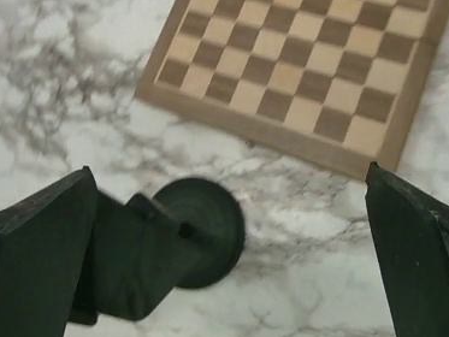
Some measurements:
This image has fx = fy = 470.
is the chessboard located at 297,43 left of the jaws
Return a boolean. False
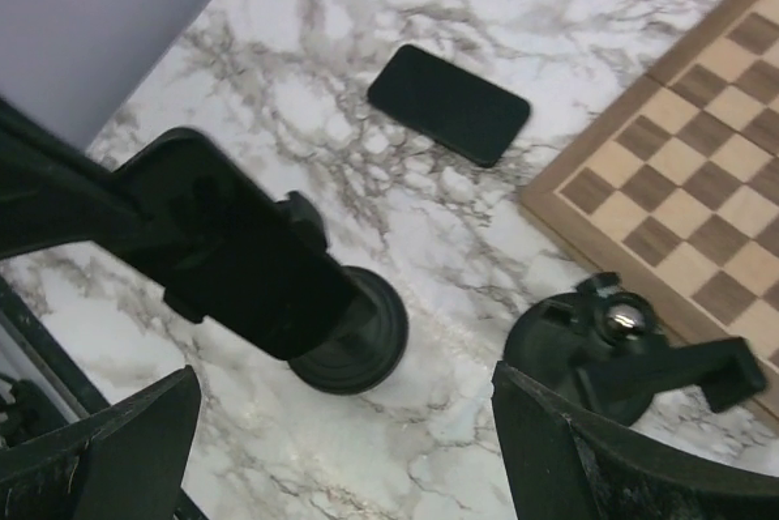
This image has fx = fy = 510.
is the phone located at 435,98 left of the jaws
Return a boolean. False
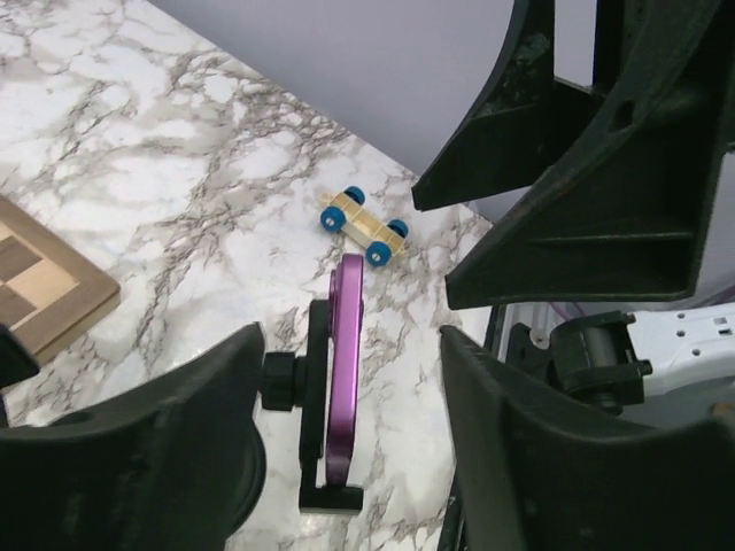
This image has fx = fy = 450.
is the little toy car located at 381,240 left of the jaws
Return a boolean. False
